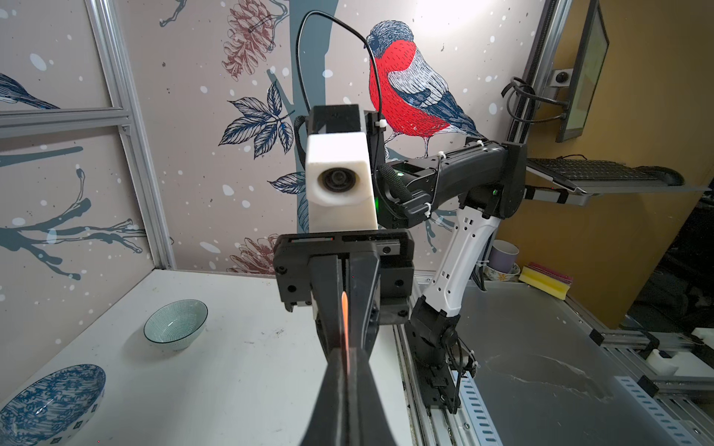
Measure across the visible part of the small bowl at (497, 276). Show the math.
Physical span ~ 12.0 cm
Edges: (485, 274), (520, 272)
Span in the image = sqrt((520 - 485)**2 + (274 - 272)**2) = 35 px
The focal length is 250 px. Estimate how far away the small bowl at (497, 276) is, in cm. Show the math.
Depth = focal length * physical span / span in the image = 250 * 12.0 / 35 = 85.7 cm
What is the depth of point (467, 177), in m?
0.355
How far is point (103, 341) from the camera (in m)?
0.538
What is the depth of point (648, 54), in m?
0.662
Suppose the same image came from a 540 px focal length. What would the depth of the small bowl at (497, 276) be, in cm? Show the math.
Depth = focal length * physical span / span in the image = 540 * 12.0 / 35 = 185.1 cm
